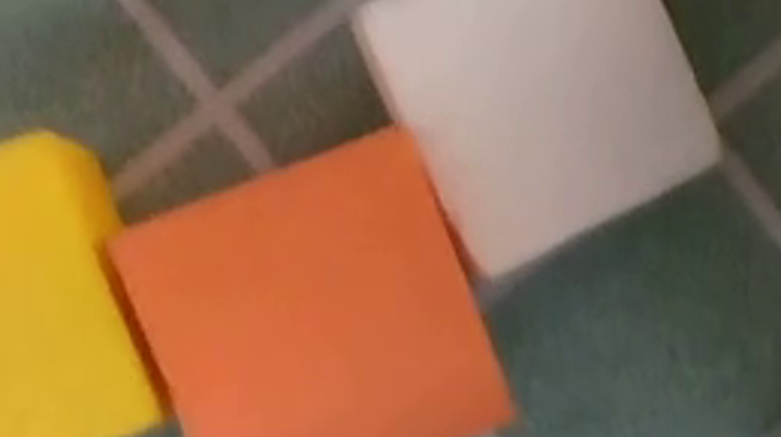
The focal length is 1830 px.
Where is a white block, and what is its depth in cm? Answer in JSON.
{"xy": [535, 73], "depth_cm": 21.4}
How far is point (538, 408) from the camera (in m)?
0.248
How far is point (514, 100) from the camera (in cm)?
21.4
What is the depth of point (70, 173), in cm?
20.7
